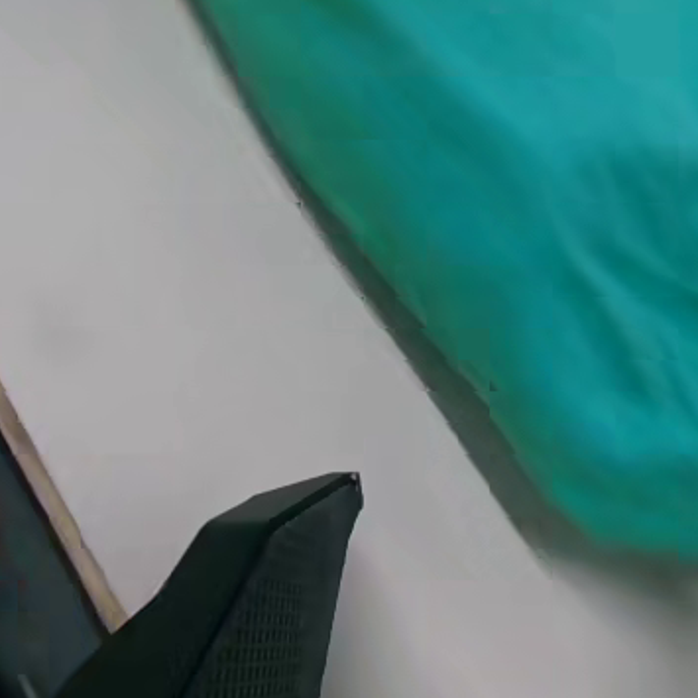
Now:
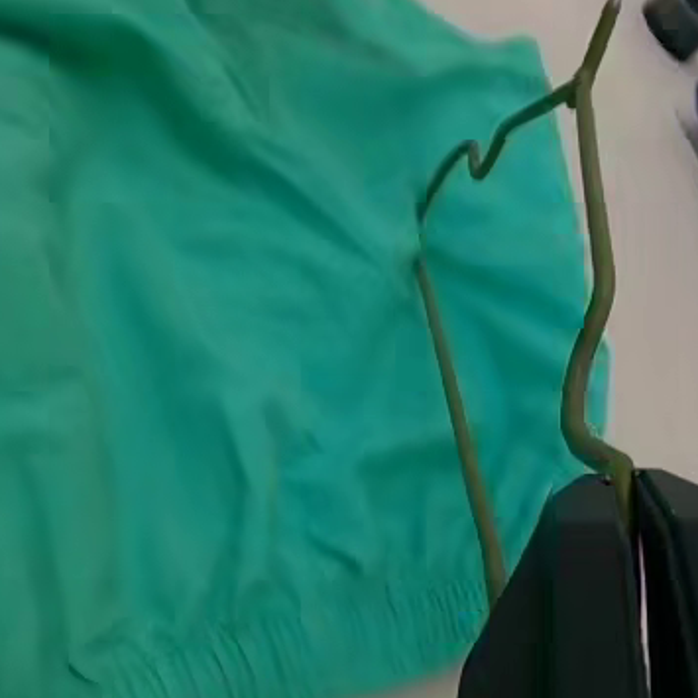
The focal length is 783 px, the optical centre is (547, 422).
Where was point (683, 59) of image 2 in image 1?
out of view
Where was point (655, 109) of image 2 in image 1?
out of view
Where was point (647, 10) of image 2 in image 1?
out of view
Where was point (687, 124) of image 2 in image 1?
out of view
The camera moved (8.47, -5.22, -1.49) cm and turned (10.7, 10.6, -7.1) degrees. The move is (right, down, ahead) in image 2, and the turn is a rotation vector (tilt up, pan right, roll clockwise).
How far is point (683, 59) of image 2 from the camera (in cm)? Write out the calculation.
In image 1: out of view, so can't triangulate
Estimated depth ≈ 68.0 cm
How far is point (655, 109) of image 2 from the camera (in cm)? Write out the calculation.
In image 1: out of view, so can't triangulate
Estimated depth ≈ 58.5 cm
